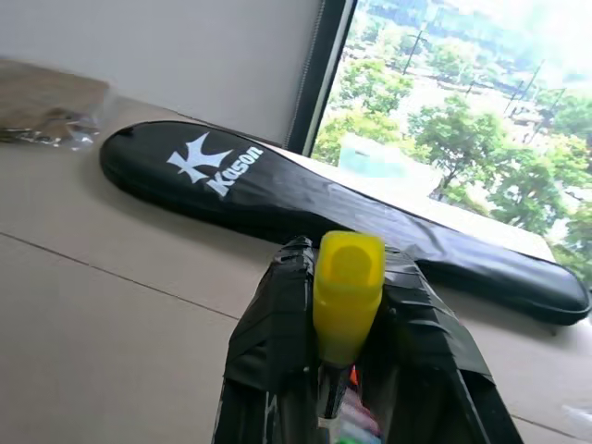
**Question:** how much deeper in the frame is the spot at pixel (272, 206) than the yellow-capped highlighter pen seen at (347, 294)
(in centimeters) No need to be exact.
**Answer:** 33cm

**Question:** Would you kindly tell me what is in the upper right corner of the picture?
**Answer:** It is a window with green trees visible outside.

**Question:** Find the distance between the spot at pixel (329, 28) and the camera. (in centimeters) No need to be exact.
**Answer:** 70cm

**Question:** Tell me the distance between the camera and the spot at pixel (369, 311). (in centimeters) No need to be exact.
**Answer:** 6cm

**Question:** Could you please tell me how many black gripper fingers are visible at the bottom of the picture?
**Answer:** There are two black gripper fingers.

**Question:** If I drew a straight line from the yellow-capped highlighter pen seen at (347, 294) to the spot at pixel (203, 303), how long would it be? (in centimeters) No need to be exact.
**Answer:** 27cm

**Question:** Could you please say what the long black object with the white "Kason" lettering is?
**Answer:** It is a black racket bag.

